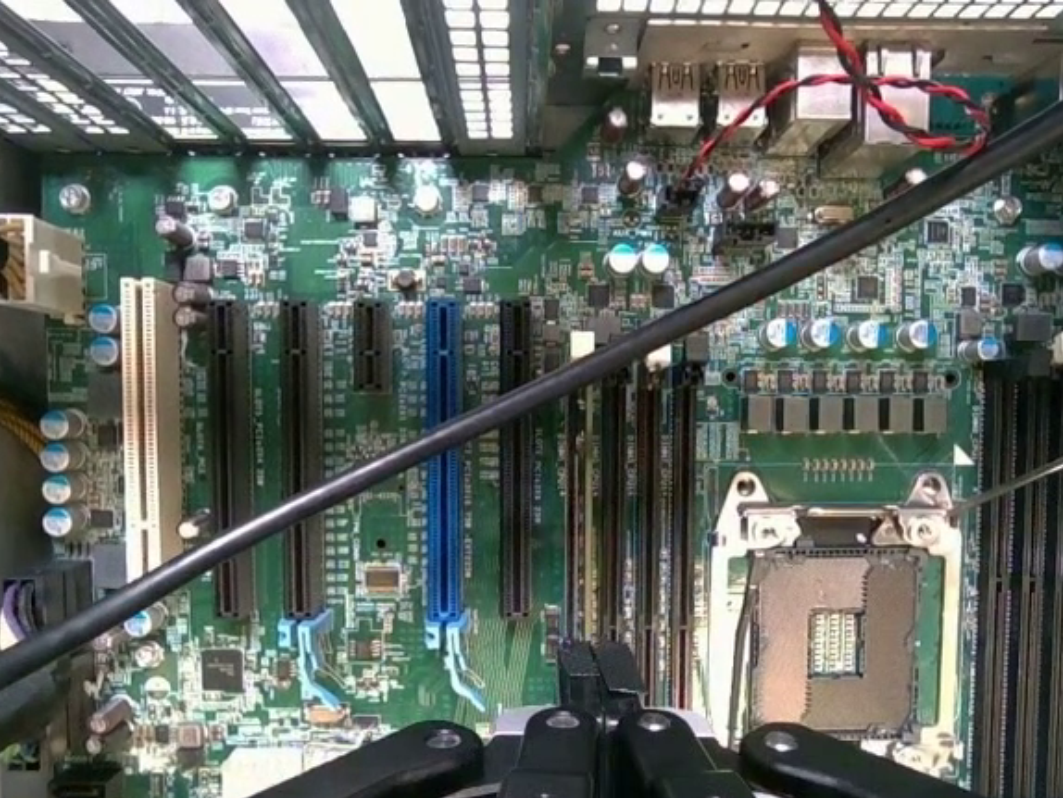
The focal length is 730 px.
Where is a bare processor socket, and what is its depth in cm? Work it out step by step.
Pixel: (839, 630)
Edges: (712, 617), (960, 623)
Apparent size = sqrt((960 - 712)^2 + (623 - 617)^2) = 248 px
Actual size ≈ 7.6 cm
Depth = focal length * actual size / apparent size = 730 * 7.6 / 248 = 22.4 cm
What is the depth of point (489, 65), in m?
0.155
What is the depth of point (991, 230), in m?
0.215
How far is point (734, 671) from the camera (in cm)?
21.9
